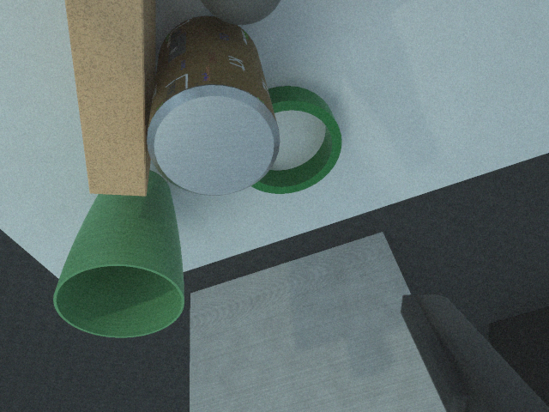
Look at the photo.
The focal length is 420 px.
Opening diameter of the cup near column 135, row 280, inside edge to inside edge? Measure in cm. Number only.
8.3
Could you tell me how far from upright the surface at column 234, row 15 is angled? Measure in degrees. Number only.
48
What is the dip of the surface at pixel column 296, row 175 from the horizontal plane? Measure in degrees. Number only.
90
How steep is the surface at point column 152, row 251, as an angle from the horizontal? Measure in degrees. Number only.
87
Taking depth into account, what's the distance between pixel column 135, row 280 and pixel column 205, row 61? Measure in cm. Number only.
20.7
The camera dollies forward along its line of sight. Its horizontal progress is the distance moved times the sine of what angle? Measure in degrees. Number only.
43
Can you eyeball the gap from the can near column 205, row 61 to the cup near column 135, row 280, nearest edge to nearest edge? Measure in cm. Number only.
6.0
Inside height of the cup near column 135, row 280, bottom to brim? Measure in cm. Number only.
11.6
